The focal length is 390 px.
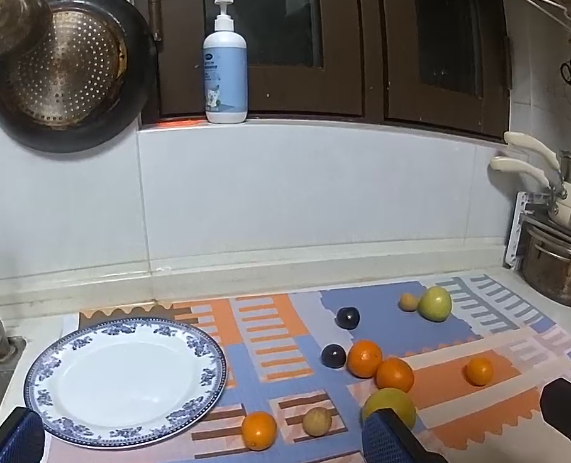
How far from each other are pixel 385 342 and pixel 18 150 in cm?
54.4

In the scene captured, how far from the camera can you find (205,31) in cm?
52.8

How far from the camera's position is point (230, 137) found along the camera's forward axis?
0.522 m

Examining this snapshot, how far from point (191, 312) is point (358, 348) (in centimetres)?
23.8

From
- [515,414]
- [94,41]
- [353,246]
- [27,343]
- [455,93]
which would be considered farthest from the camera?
[455,93]

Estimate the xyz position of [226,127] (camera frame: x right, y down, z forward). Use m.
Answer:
(-0.076, -0.145, 0.515)

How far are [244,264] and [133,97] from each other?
289 millimetres

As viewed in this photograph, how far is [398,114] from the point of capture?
0.670 metres

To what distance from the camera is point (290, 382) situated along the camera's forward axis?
1.264 feet

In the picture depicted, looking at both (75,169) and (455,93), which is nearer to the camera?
(75,169)

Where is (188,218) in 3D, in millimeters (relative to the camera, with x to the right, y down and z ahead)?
(-136, -19, 535)

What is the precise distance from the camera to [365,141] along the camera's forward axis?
0.590 m

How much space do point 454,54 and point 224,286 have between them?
0.648 meters

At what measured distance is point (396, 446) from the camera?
0.285 feet

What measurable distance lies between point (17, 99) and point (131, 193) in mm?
205

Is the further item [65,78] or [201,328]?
[201,328]

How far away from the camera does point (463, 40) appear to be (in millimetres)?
682

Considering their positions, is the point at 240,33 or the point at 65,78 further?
the point at 240,33

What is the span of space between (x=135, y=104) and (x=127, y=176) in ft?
0.332

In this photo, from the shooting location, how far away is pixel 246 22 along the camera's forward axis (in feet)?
1.826

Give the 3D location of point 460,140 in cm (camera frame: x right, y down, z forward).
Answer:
(33.1, -17.9, 66.3)

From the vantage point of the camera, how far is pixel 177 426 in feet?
0.967

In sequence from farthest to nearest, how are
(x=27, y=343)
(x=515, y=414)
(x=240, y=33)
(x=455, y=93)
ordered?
(x=455, y=93) > (x=240, y=33) > (x=27, y=343) > (x=515, y=414)
